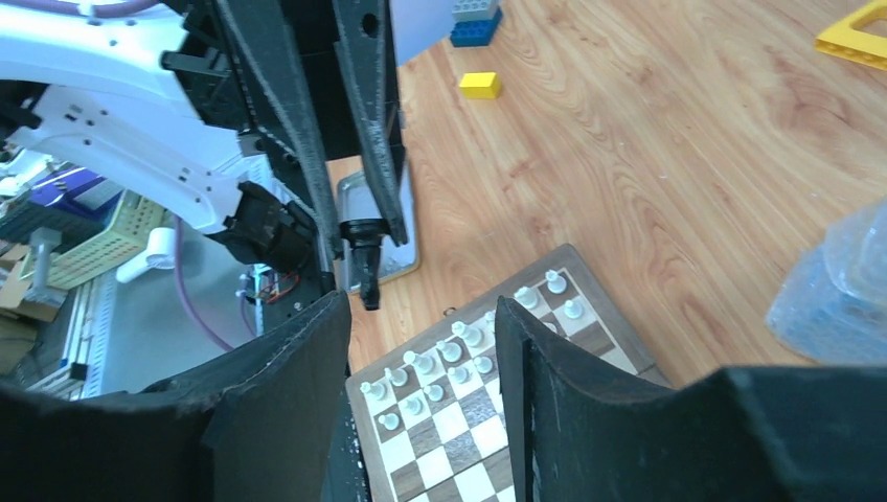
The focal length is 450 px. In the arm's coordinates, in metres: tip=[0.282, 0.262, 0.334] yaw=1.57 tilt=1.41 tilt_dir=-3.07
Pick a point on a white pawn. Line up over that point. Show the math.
White pawn: at (555, 279)
Spot straight below the gripper: (577, 427)
Offset right in the picture ≈ 0.005 m (measured parallel to the ground, though from here the point appears left of the landing spot)
Offset up in the picture ≈ 0.127 m
Picture right, in the arm's axes = (cos(yaw), sin(yaw)) = (cos(1.57), sin(1.57)) = (0.001, 1.000)
Picture up, in the arm's axes = (-sin(yaw), cos(yaw)) = (-1.000, 0.001)
Move = offset right · picture right + offset up · picture up = 0.005 · (0.001, 1.000) + 0.127 · (-1.000, 0.001) = (-0.127, 0.005) m
Target = tip + move = (0.282, 0.262) + (-0.127, 0.005) = (0.155, 0.267) m
Length of the move = √((-0.127)² + 0.005²) = 0.127 m
Already lined up (within 0.02 m)? 0.127 ≥ 0.02, so no
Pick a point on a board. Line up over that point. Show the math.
Board: at (435, 459)
Spot straight below the gripper: (577, 427)
Offset right in the picture ≈ -0.130 m
Offset up in the picture ≈ -0.024 m
Picture right, in the arm's axes = (cos(yaw), sin(yaw)) = (cos(1.57), sin(1.57)) = (0.001, 1.000)
Picture up, in the arm's axes = (-sin(yaw), cos(yaw)) = (-1.000, 0.001)
Move = offset right · picture right + offset up · picture up = -0.130 · (0.001, 1.000) + (-0.024) · (-1.000, 0.001) = (0.024, -0.130) m
Target = tip + move = (0.282, 0.262) + (0.024, -0.130) = (0.306, 0.132) m
Length of the move = √(0.024² + (-0.130)²) = 0.132 m
Already lined up (within 0.02 m)? 0.132 ≥ 0.02, so no
